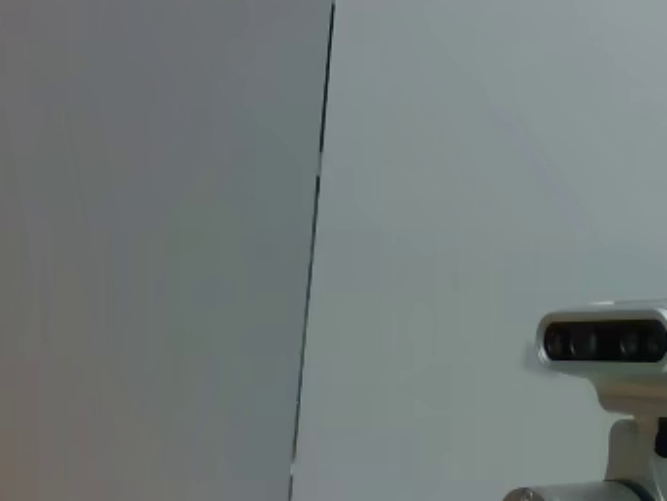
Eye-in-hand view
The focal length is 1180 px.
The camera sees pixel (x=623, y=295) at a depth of 88 cm.
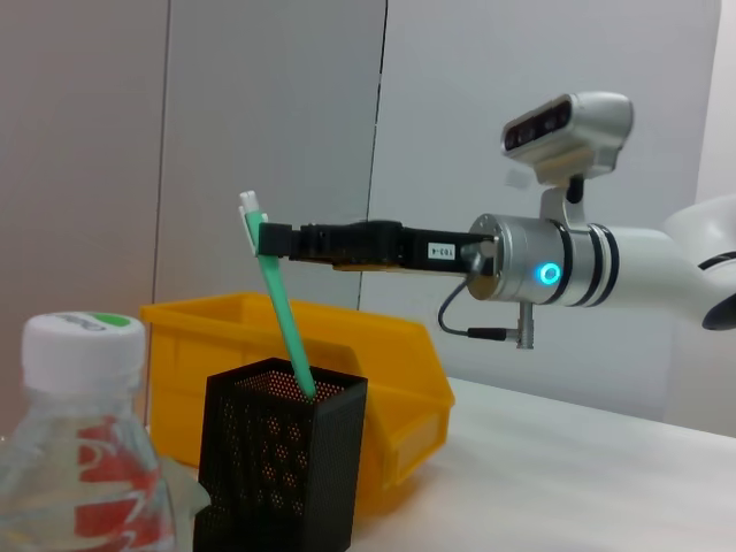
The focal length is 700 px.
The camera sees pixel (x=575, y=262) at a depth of 44 cm.
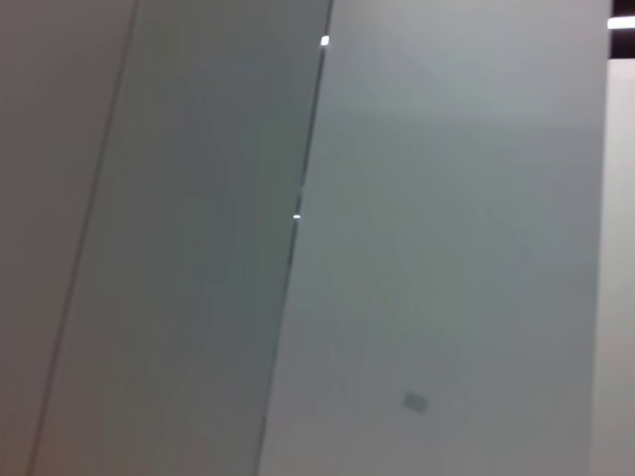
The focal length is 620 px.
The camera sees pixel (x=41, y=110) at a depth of 46 cm.
